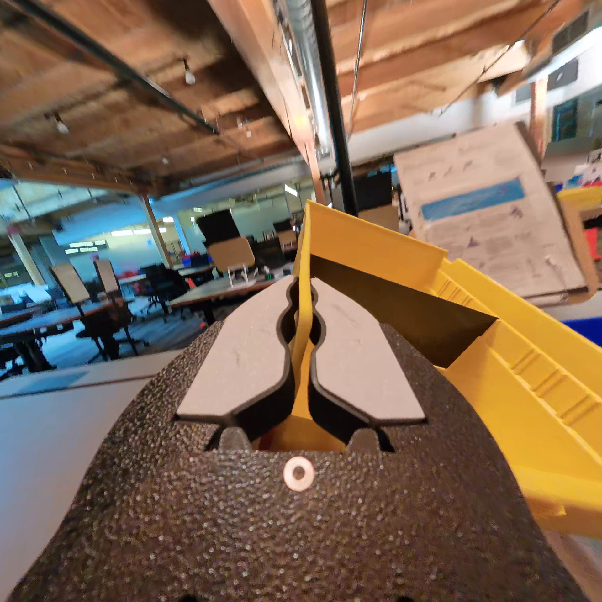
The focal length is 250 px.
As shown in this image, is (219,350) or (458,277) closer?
(219,350)

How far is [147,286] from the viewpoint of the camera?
4880 millimetres

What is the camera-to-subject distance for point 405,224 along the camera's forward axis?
2.261 meters

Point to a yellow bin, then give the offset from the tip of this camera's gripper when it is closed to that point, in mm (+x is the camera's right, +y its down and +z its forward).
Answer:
(521,374), offset (179, 71, 62)

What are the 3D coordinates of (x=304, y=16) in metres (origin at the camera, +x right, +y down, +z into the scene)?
(0.027, -2.326, 2.065)

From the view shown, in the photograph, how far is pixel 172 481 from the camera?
0.156 feet

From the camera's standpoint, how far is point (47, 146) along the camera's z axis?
444.2 centimetres

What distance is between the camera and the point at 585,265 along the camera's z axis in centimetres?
51.9

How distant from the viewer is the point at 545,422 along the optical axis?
178 mm

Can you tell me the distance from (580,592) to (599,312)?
88.6cm

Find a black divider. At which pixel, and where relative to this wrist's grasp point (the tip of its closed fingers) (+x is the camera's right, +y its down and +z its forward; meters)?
[407, 312], offset (0.105, 0.022, 0.104)

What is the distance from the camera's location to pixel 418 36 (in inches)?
133.82

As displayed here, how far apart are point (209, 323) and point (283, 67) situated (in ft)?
10.499

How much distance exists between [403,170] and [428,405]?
74.8 centimetres

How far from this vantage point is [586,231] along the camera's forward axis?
267.2 cm

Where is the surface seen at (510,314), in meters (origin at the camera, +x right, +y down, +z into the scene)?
(0.190, 0.013, 0.230)

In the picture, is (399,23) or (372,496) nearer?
(372,496)

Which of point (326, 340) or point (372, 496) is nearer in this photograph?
point (372, 496)

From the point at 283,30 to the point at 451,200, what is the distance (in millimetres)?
3092
